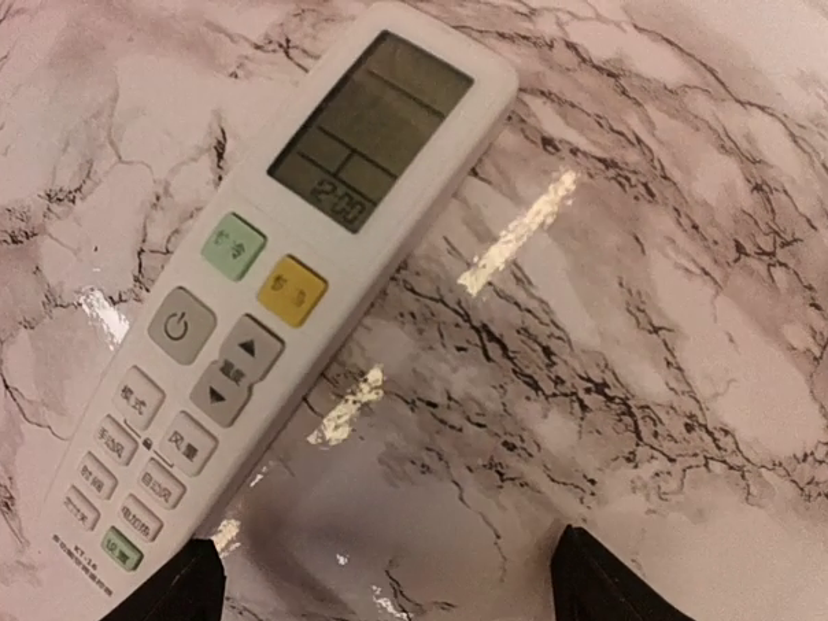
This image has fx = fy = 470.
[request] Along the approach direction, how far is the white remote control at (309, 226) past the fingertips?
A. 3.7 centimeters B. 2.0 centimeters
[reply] B
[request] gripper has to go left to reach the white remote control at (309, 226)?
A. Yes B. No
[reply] A
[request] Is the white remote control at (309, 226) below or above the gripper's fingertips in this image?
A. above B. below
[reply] A
